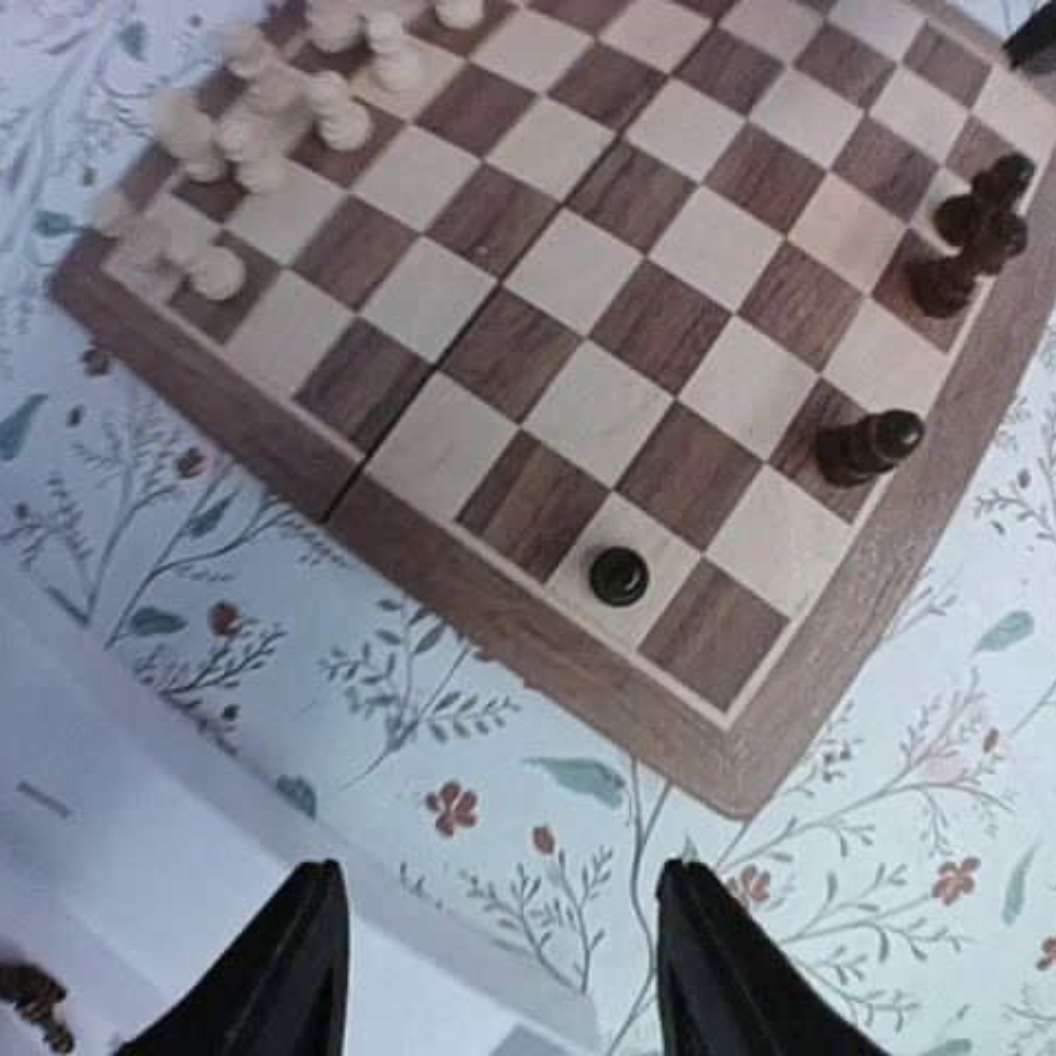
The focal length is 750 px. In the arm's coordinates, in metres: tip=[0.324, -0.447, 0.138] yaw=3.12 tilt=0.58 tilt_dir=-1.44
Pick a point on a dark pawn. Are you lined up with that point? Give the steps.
Dark pawn: pixel (865, 449)
Going straight down, the gripper lands at: (545, 745)
Gap right in the picture: about 0.079 m
Gap up in the picture: about 0.077 m
Picture right, in the arm's axes = (cos(yaw), sin(yaw)) = (cos(3.12), sin(3.12)) = (-1.000, 0.022)
Picture up, in the arm's axes = (-sin(yaw), cos(yaw)) = (-0.022, -1.000)
Move = gap right * picture right + gap up * picture up = 0.079 * (-1.000, 0.022) + 0.077 * (-0.022, -1.000) = (-0.081, -0.075) m
New position = tip + move = (0.324, -0.447) + (-0.081, -0.075) = (0.243, -0.522) m
Length of the move = sqrt((-0.081)^2 + (-0.075)^2) = 0.110 m
Lined up (within 0.02 m)? 0.110 >= 0.02, so no
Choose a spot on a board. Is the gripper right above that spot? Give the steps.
Board: pixel (557, 324)
Going straight down, the gripper lands at: (545, 745)
Gap right in the picture: about 0.005 m
Gap up in the picture: about 0.118 m
Picture right, in the arm's axes = (cos(yaw), sin(yaw)) = (cos(3.12), sin(3.12)) = (-1.000, 0.022)
Picture up, in the arm's axes = (-sin(yaw), cos(yaw)) = (-0.022, -1.000)
Move = gap right * picture right + gap up * picture up = 0.005 * (-1.000, 0.022) + 0.118 * (-0.022, -1.000) = (-0.008, -0.118) m
New position = tip + move = (0.324, -0.447) + (-0.008, -0.118) = (0.316, -0.565) m
Length of the move = sqrt((-0.008)^2 + (-0.118)^2) = 0.118 m
Lined up (within 0.02 m)? 0.118 >= 0.02, so no
